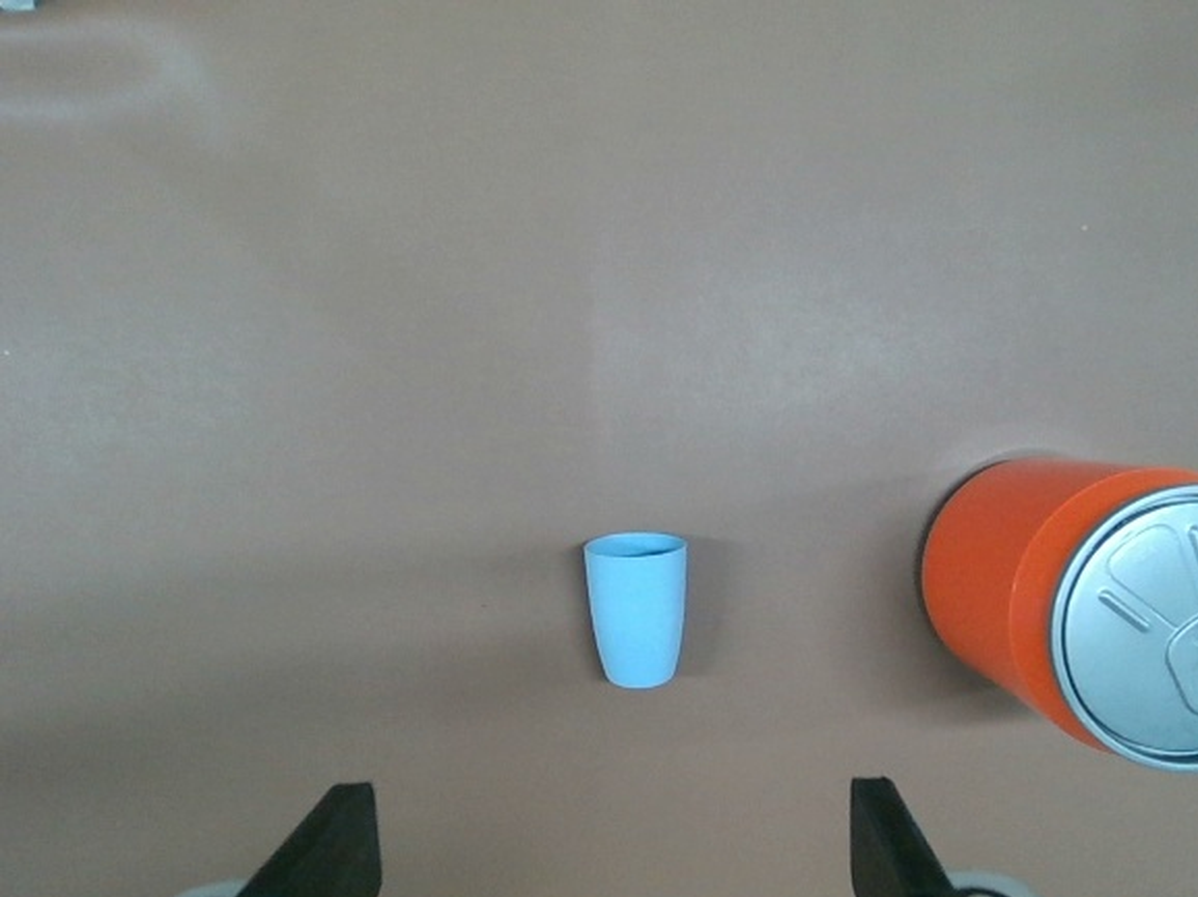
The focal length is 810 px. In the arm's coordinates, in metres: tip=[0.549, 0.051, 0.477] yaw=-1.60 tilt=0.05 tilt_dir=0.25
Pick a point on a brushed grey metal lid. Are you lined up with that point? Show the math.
Brushed grey metal lid: pixel (1186, 630)
Going straight down, the gripper lands at: (657, 531)
Error right in the picture ≈ 0.305 m
Error up in the picture ≈ -0.040 m
Picture right, in the arm's axes = (cos(yaw), sin(yaw)) = (cos(-1.60), sin(-1.60)) = (-0.029, -1.000)
Picture up, in the arm's axes = (-sin(yaw), cos(yaw)) = (1.000, -0.029)
Move = error right · picture right + error up · picture up = 0.305 · (-0.029, -1.000) + (-0.040) · (1.000, -0.029) = (-0.049, -0.304) m
Goal = tip + move = (0.549, 0.051) + (-0.049, -0.304) = (0.500, -0.253) m
Distance to move = √((-0.049)² + (-0.304)²) = 0.308 m
Lined up (within 0.02 m)? 0.308 ≥ 0.02, so no
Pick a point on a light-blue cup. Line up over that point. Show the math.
Light-blue cup: pixel (633, 568)
Going straight down, the gripper lands at: (657, 531)
Error right in the picture ≈ -0.016 m
Error up in the picture ≈ -0.020 m
Picture right, in the arm's axes = (cos(yaw), sin(yaw)) = (cos(-1.60), sin(-1.60)) = (-0.029, -1.000)
Picture up, in the arm's axes = (-sin(yaw), cos(yaw)) = (1.000, -0.029)
Move = error right · picture right + error up · picture up = -0.016 · (-0.029, -1.000) + (-0.020) · (1.000, -0.029) = (-0.020, 0.017) m
Goal = tip + move = (0.549, 0.051) + (-0.020, 0.017) = (0.529, 0.068) m
Distance to move = √((-0.020)² + 0.017²) = 0.026 m
Lined up before the move (within 0.02 m)? 0.026 ≥ 0.02, so no
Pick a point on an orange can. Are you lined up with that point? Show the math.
Orange can: pixel (1141, 599)
Going straight down, the gripper lands at: (657, 531)
Error right in the picture ≈ 0.278 m
Error up in the picture ≈ -0.022 m
Picture right, in the arm's axes = (cos(yaw), sin(yaw)) = (cos(-1.60), sin(-1.60)) = (-0.029, -1.000)
Picture up, in the arm's axes = (-sin(yaw), cos(yaw)) = (1.000, -0.029)
Move = error right · picture right + error up · picture up = 0.278 · (-0.029, -1.000) + (-0.022) · (1.000, -0.029) = (-0.030, -0.277) m
Goal = tip + move = (0.549, 0.051) + (-0.030, -0.277) = (0.519, -0.226) m
Distance to move = √((-0.030)² + (-0.277)²) = 0.279 m
Lined up (within 0.02 m)? 0.279 ≥ 0.02, so no
